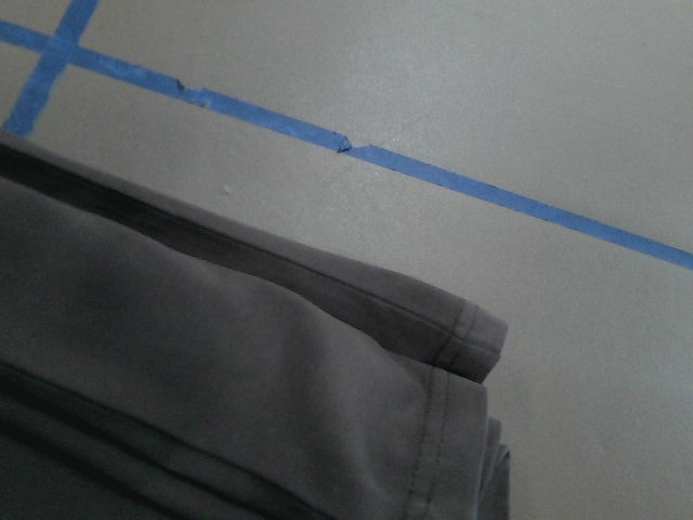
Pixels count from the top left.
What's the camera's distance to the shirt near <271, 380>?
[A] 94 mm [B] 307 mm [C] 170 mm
[C]
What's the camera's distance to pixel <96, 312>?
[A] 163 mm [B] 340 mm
[A]
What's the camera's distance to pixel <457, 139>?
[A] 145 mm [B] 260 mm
[B]
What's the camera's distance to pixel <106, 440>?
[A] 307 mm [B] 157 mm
[B]
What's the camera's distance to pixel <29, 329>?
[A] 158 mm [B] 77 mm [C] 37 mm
[A]
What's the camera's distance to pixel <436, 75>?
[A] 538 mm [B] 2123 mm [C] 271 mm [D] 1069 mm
[C]
